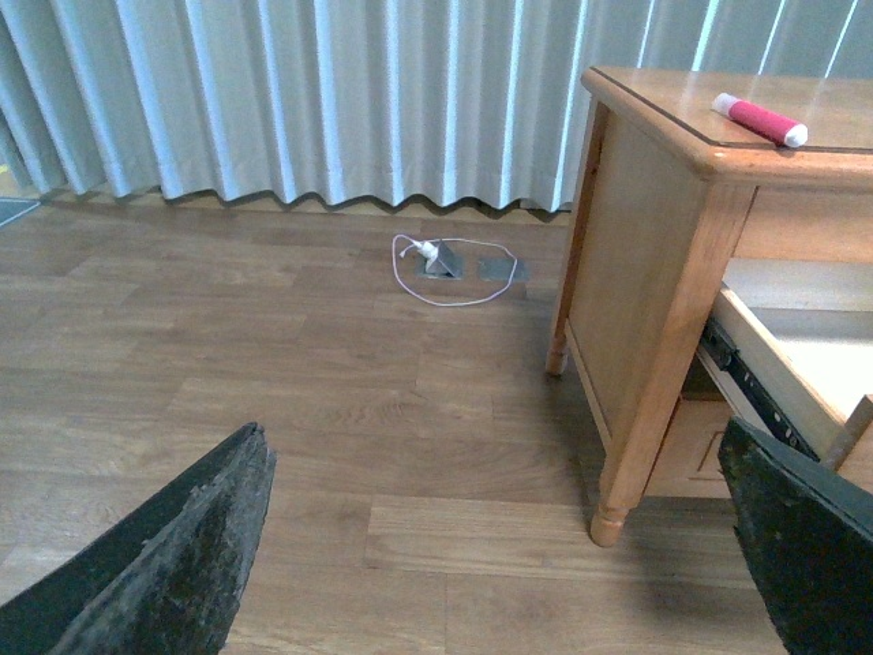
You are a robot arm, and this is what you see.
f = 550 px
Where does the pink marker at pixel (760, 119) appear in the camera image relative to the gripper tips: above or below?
above
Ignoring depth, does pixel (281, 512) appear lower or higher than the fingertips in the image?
lower
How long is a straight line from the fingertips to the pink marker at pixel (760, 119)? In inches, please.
16.8
